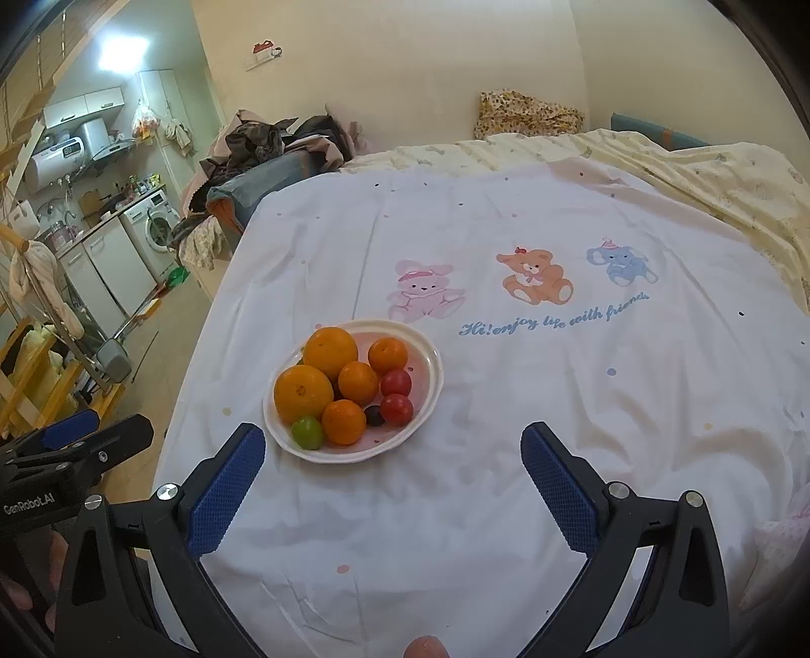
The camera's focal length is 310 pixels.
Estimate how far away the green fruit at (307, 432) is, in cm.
28.3
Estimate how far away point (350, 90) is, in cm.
121.5
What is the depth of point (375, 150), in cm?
139.7
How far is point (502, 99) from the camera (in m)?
1.178
